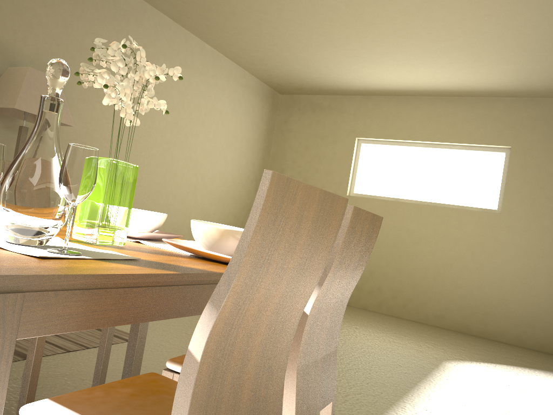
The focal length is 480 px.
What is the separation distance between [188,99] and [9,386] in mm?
4111

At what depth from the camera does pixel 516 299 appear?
570 centimetres

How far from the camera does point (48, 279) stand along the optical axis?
30.2 inches

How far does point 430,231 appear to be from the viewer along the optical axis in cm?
626

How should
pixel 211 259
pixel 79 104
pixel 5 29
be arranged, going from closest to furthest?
pixel 211 259 → pixel 5 29 → pixel 79 104

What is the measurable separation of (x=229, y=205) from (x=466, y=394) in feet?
13.7

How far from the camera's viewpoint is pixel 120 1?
15.4ft

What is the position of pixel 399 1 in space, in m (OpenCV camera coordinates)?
(1.05, -1.76, 4.10)

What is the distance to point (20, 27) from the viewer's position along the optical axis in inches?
152

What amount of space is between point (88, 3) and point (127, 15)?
1.52ft

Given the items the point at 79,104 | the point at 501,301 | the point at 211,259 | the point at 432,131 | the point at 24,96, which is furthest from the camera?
the point at 432,131

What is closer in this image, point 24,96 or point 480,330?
point 24,96

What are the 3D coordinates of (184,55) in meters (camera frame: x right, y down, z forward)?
(-1.07, -1.76, 5.58)

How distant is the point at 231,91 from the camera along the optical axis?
254 inches

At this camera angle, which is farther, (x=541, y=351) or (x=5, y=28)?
(x=541, y=351)

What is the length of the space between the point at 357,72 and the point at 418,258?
2.52 meters

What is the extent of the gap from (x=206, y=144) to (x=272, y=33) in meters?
1.64

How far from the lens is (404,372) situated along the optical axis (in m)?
3.61

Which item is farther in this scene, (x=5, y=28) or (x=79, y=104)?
(x=79, y=104)

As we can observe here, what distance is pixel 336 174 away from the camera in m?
6.98

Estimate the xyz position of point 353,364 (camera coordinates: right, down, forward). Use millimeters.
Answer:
(583, 1180, 3601)

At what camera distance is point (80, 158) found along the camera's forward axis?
1005 millimetres

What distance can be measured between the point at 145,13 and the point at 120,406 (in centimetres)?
475
